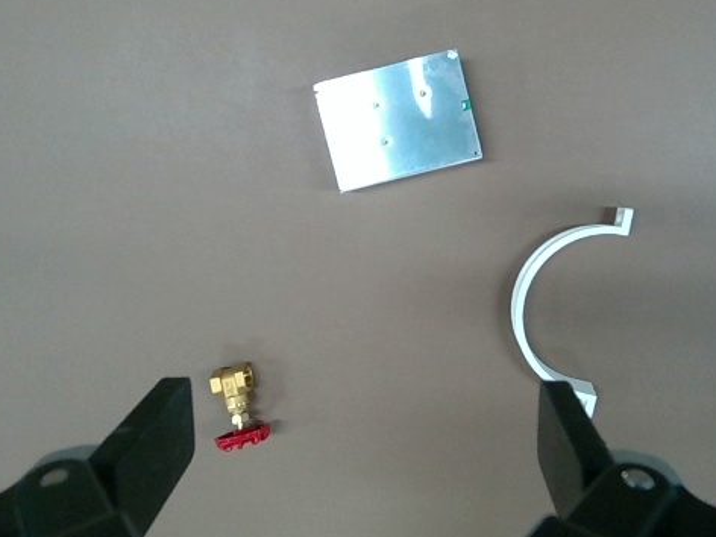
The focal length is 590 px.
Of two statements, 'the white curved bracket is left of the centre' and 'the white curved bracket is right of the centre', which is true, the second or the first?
the second
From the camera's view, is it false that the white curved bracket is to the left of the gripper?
yes
